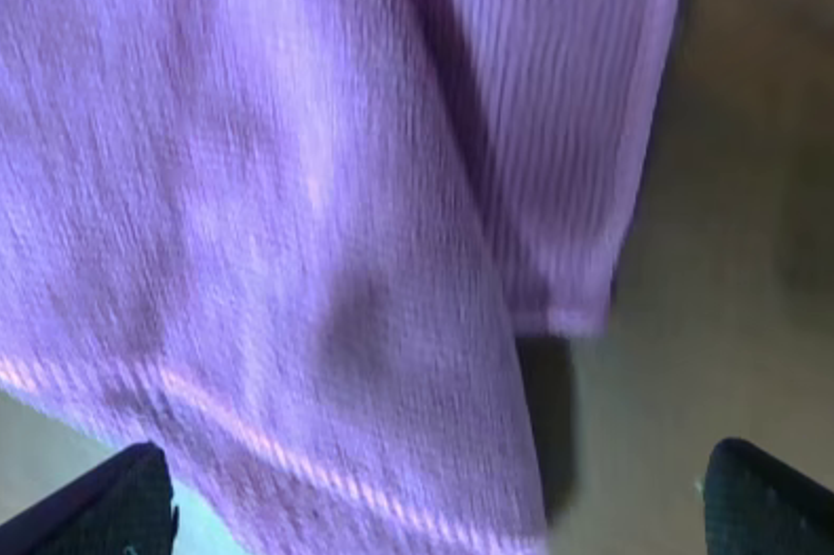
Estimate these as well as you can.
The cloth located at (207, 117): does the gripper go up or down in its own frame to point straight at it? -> The gripper should go up.
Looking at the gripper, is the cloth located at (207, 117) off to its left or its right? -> left
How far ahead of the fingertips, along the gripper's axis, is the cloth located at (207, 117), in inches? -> 2.2 in in the pointing direction.
